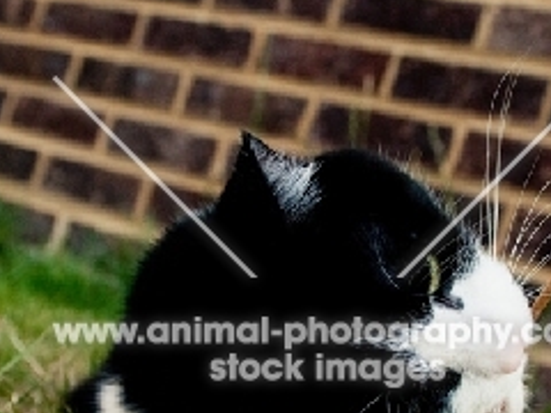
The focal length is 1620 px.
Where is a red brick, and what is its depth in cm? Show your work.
Pixel: (462, 88)
Edge pixels: (398, 76), (540, 99)
Apparent size = sqrt((540 - 398)^2 + (99 - 76)^2) = 144 px
Physical size ≈ 20.0 cm
Distance from the camera = focal length * physical size / apparent size = 1620 * 20.0 / 144 = 225.0 cm
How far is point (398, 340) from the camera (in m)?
1.46
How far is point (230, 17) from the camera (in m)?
2.45
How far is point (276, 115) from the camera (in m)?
2.41
